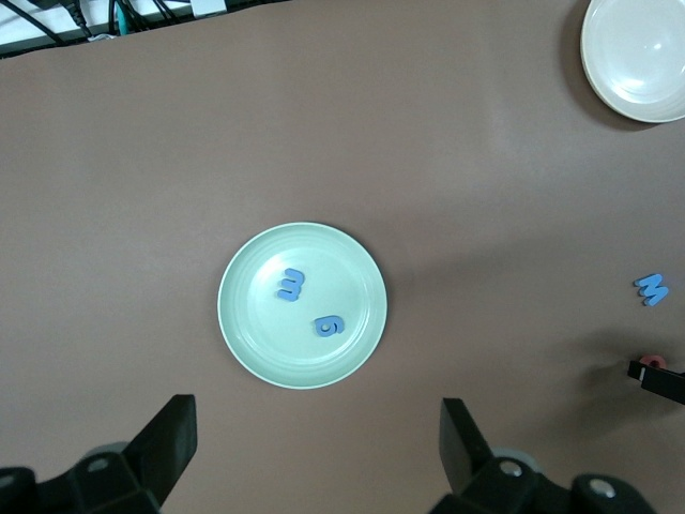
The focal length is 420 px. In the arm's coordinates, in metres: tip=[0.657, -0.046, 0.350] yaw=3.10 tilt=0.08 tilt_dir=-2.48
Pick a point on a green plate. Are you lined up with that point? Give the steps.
Green plate: at (303, 299)
Where the gripper would land: (319, 303)
Offset right in the picture ≈ -0.020 m
Offset up in the picture ≈ 0.005 m
Picture right, in the arm's axes = (cos(yaw), sin(yaw)) = (cos(3.10), sin(3.10)) = (-0.999, 0.042)
Picture up, in the arm's axes = (-sin(yaw), cos(yaw)) = (-0.042, -0.999)
Move = offset right · picture right + offset up · picture up = -0.020 · (-0.999, 0.042) + 0.005 · (-0.042, -0.999) = (0.020, -0.006) m
Target = tip + move = (0.657, -0.046) + (0.020, -0.006) = (0.677, -0.052) m
Length of the move = √(0.020² + (-0.006)²) = 0.021 m
Lined up (within 0.02 m)? 0.021 ≥ 0.02, so no
